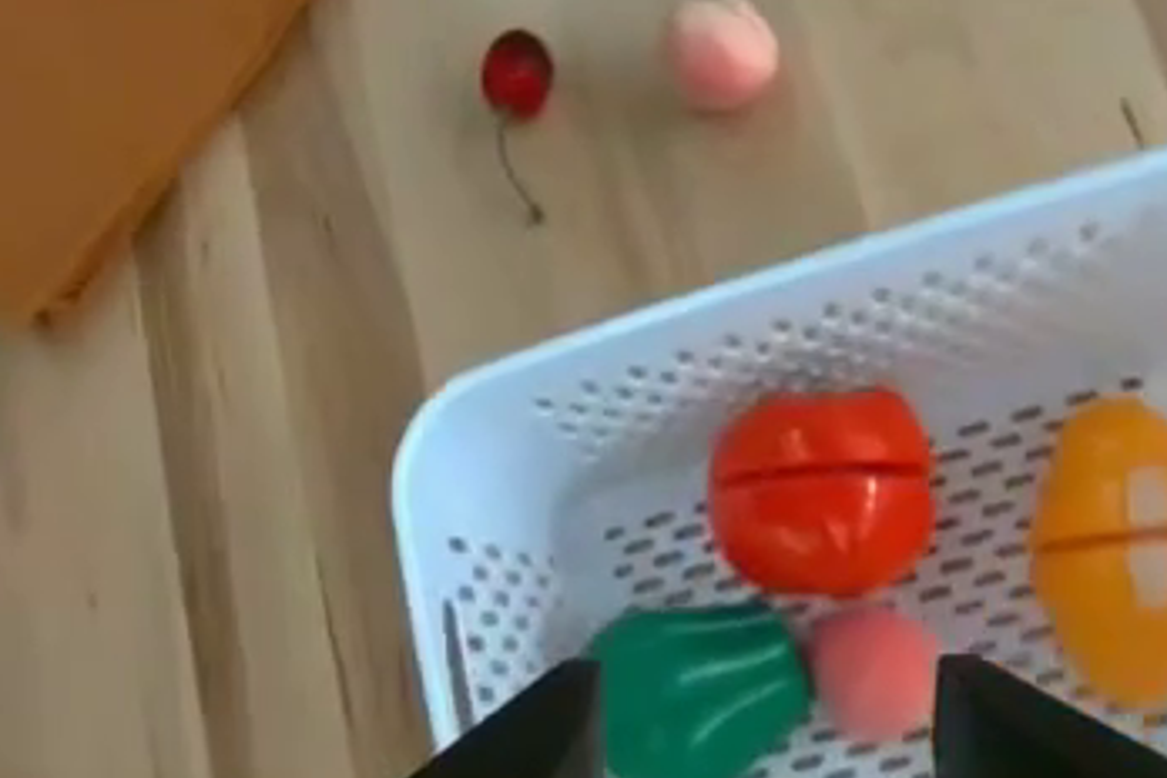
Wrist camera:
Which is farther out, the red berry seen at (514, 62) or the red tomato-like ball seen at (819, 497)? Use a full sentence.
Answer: Given the red berry seen at (514, 62) and the red tomato-like ball seen at (819, 497), the farther one from the lens is the red berry.
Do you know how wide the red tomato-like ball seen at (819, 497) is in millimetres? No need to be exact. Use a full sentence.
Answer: In reality, the red tomato-like ball seen at (819, 497) is 50 mm wide.
